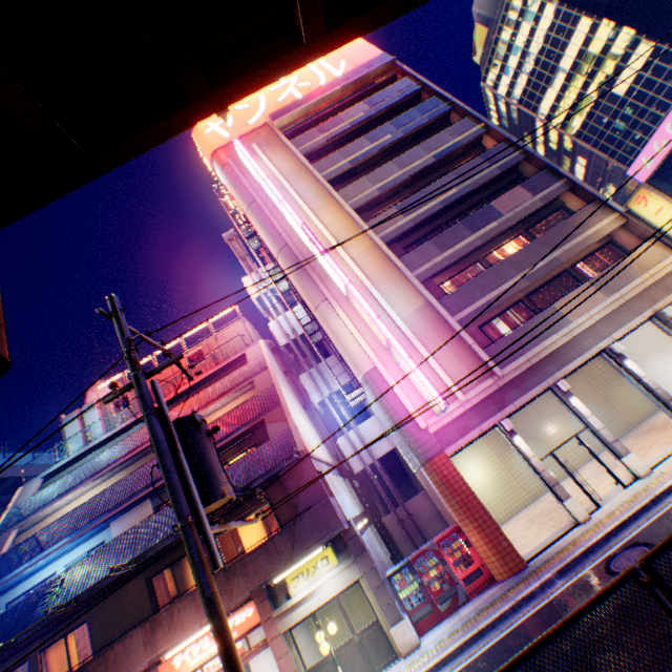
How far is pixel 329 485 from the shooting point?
14008mm

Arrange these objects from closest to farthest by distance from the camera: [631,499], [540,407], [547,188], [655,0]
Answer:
1. [631,499]
2. [547,188]
3. [540,407]
4. [655,0]

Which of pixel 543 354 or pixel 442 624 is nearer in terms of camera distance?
pixel 442 624

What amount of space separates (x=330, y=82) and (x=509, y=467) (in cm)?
2859

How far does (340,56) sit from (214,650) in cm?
3667

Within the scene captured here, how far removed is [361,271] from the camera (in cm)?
1784

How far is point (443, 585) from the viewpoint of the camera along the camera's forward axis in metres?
12.3

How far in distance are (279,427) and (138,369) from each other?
407 inches

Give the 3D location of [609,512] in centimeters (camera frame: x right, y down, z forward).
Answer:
(925, 598, 1136)

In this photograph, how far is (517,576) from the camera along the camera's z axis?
1137 cm

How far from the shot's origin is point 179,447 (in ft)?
17.4

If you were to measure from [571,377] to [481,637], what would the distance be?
654 inches

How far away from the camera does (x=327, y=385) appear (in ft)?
66.6

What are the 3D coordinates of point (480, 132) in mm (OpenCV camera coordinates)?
(8795, -12377, 20469)

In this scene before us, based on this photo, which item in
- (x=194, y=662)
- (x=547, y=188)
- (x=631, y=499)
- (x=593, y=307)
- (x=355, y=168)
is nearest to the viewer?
(x=631, y=499)

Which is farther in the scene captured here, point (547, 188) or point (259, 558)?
point (547, 188)

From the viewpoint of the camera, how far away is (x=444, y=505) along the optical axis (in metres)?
13.5

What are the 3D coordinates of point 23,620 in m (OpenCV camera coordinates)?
(-12.17, 11.06, 13.09)

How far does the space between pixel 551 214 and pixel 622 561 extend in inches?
676

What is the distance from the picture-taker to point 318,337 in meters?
20.5

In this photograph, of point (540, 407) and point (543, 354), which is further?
point (540, 407)

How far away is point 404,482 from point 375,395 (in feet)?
39.9

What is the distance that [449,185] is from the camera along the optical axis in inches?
753
